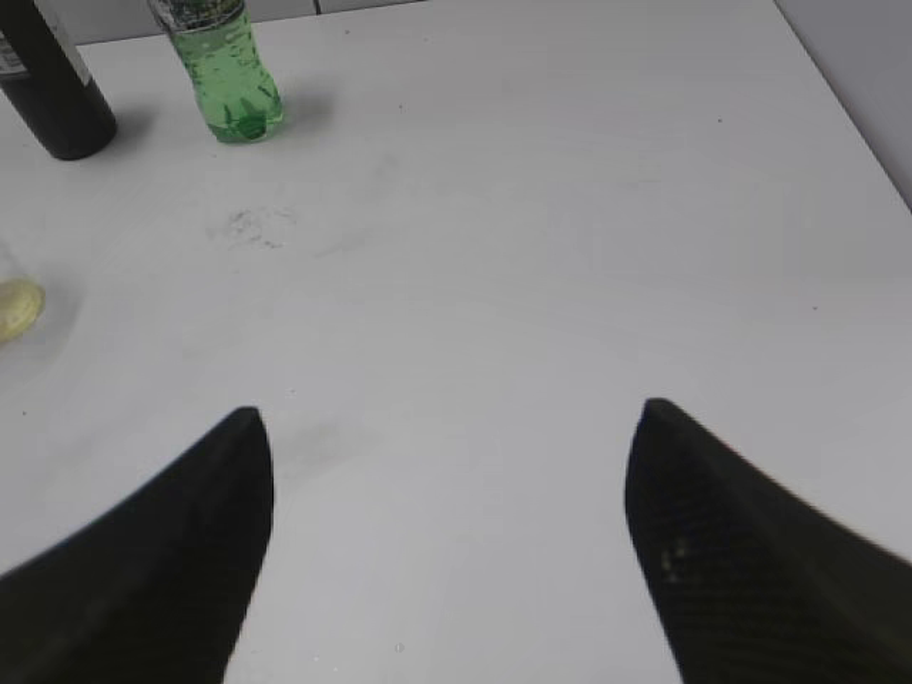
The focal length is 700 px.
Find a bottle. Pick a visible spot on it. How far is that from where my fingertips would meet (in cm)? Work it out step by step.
Where the fingertips would meet: at (452, 462), depth: about 12.1 cm
Bottle: at (46, 79), depth: about 50.1 cm
Ahead = object depth - fingertip depth = 50.1 - 12.1 = 38.0 cm
Right of the fingertips: about -29.2 cm
Down from the fingertips: about -19.4 cm
Straight-line distance = sqrt(ahead^2 + right^2 + down^2) = sqrt(38.0^2 + (-29.2)^2 + (-19.4)^2) = 51.7 cm
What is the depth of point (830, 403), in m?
0.363
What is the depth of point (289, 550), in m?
0.343
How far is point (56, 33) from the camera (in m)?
0.494
